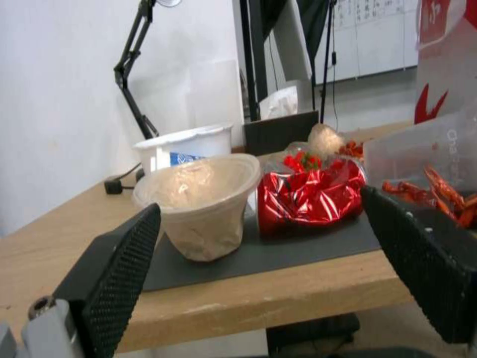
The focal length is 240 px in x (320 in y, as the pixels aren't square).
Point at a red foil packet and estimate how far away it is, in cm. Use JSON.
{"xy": [313, 198], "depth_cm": 27.8}
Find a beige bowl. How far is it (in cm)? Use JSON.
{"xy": [201, 195], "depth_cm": 35.1}
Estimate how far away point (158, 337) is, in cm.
20.3
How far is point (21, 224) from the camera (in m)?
0.855
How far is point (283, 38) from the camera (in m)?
1.410
